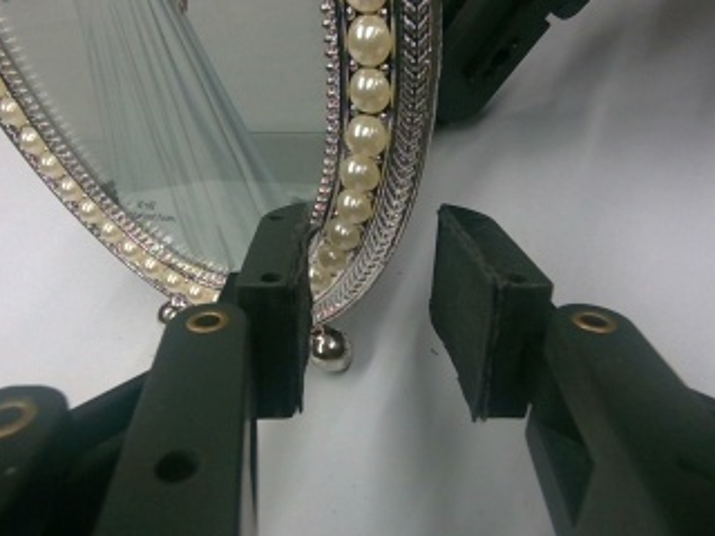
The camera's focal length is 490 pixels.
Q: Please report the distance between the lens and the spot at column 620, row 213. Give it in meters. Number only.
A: 0.136
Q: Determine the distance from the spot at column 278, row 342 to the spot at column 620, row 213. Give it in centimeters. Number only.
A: 10.6
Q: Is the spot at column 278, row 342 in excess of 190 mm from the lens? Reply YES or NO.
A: NO
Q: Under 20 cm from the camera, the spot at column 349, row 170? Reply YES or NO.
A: YES
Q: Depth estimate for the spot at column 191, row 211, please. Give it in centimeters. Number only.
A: 13.3
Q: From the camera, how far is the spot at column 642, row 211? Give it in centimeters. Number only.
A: 13.4
